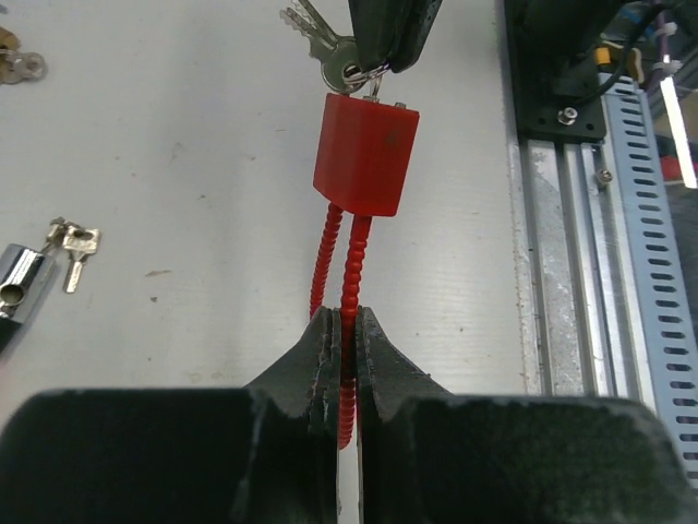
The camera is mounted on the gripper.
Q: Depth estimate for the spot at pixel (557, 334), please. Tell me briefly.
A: Roughly 28.3 centimetres.
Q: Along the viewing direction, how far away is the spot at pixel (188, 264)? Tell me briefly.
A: About 26.6 centimetres from the camera.
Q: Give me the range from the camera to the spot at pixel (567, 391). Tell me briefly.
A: Approximately 27.3 centimetres.
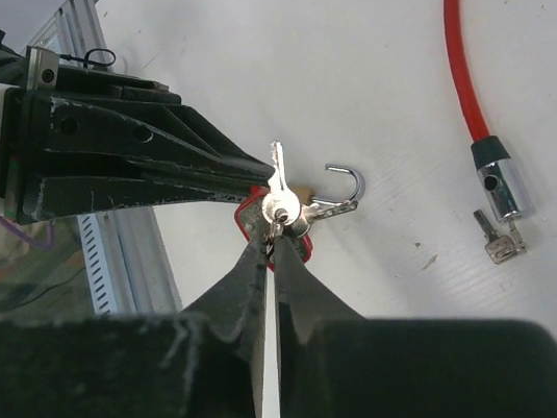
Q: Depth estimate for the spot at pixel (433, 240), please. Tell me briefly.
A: Roughly 31.3 centimetres.
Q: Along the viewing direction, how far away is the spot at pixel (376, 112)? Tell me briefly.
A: About 35.9 centimetres from the camera.
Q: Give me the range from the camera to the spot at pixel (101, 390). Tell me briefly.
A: Approximately 3.1 centimetres.
